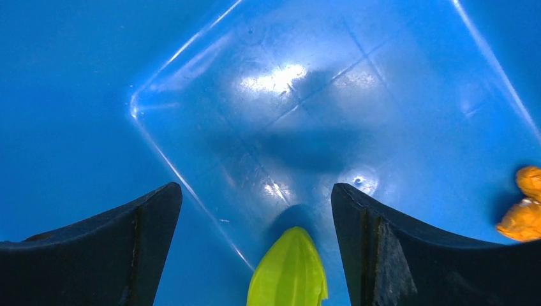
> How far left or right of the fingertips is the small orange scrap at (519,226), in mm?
right by 173 mm
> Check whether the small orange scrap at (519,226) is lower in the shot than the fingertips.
yes
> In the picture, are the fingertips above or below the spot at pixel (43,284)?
above
